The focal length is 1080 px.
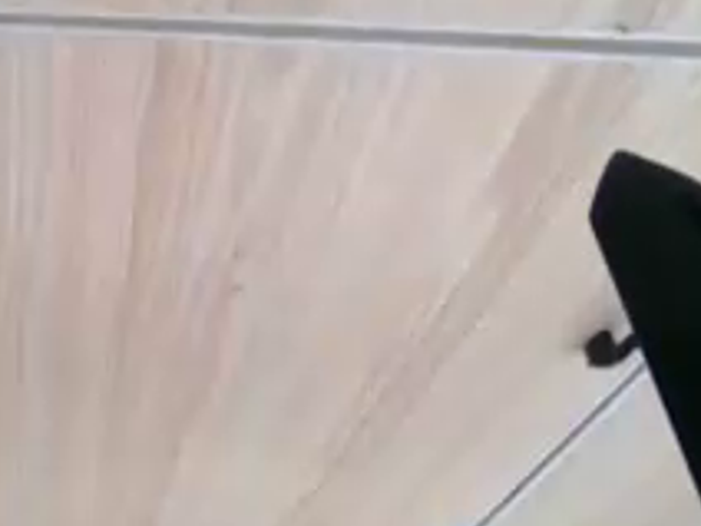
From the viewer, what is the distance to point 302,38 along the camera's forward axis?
0.407 metres

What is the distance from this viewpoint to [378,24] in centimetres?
41.0

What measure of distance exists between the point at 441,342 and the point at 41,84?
0.341 m

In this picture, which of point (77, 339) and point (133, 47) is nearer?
point (133, 47)

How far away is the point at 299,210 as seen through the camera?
0.515m

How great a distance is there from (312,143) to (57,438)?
0.358 metres

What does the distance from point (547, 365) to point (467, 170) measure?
25.4cm

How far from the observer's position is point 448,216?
543 millimetres

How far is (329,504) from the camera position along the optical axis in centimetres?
93.1

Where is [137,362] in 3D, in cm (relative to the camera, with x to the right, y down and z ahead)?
(-12.8, 6.0, 64.1)

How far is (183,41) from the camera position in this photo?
0.396 m

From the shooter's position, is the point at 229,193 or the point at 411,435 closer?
the point at 229,193

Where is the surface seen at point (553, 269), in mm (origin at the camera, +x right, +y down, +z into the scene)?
(103, 3, 611)

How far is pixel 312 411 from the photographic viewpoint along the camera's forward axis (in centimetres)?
74.8

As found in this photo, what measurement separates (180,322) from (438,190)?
168 mm

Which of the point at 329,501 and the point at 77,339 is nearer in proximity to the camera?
the point at 77,339

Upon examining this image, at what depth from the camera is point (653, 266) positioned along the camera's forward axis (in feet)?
0.399
